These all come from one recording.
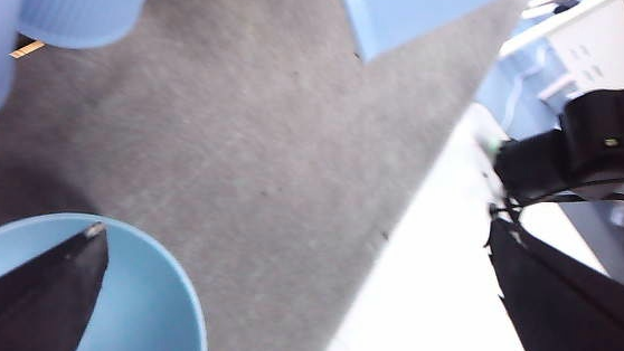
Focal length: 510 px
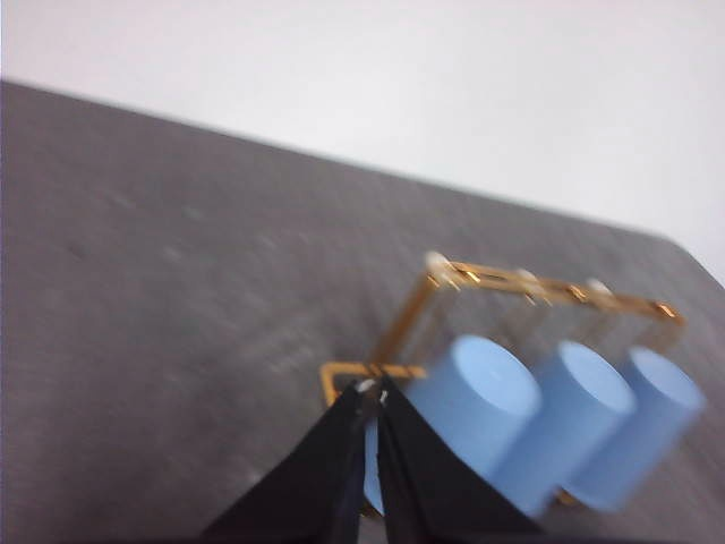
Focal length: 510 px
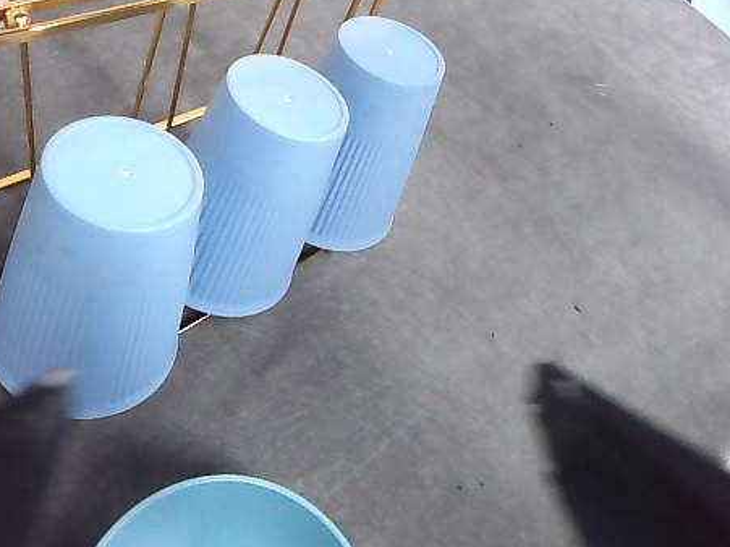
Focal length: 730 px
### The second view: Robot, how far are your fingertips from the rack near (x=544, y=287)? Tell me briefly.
My estimate: 10.1 inches.

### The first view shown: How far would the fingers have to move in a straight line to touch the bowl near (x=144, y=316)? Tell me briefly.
Looks like 7.2 inches.

